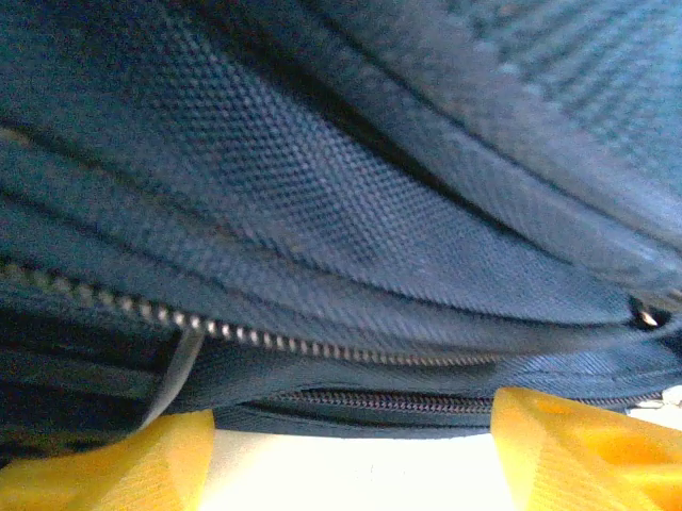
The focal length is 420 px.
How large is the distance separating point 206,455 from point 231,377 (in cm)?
3.3

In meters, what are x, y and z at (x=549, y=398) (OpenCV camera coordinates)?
(0.041, 0.028, 0.082)

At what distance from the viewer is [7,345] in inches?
2.15

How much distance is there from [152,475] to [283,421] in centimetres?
3.4

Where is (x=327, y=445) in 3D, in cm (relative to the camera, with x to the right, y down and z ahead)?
(-0.5, 5.3, 11.7)

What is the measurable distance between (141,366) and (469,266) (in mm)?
52

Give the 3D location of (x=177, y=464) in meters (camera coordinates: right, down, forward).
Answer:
(-0.031, 0.039, 0.077)

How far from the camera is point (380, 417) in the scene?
0.339ft

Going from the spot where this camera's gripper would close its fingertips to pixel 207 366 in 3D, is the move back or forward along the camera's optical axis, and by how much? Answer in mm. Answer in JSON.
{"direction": "back", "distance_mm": 24}

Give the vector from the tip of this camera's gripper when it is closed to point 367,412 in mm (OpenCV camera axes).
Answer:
(4, 3, 6)

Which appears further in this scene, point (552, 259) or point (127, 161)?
point (552, 259)

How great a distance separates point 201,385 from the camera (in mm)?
71

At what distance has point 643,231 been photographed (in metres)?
0.062

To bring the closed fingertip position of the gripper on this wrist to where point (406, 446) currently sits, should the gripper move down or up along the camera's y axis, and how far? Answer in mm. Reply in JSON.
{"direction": "down", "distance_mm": 27}

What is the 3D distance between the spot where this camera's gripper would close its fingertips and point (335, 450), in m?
0.033

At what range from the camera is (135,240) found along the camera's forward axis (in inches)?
1.84

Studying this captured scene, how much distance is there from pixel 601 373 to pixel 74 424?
12.6 cm

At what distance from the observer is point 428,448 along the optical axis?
0.137m

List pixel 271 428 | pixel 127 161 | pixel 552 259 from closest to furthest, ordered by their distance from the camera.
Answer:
1. pixel 127 161
2. pixel 552 259
3. pixel 271 428

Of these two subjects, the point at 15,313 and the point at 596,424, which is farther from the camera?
the point at 596,424

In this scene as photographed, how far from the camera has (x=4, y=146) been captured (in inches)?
1.61

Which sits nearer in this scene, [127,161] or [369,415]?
[127,161]

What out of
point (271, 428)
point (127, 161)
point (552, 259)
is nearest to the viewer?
point (127, 161)

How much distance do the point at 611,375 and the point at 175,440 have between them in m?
0.116

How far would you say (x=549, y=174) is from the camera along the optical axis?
5.3 centimetres

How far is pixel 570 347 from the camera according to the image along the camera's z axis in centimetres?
8.2

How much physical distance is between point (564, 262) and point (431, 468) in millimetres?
97
